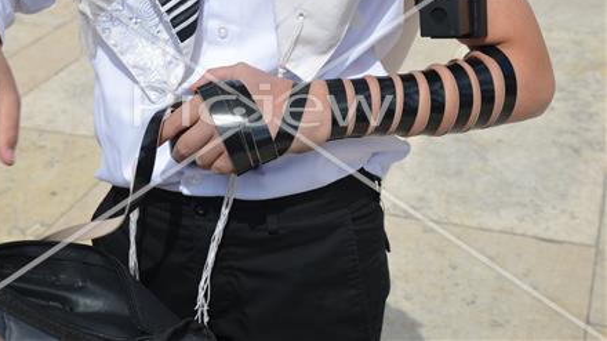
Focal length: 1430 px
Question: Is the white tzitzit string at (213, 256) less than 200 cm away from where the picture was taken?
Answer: yes

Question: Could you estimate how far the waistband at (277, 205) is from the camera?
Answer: 156.3 cm

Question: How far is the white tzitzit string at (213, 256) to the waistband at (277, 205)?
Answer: 9.0 cm

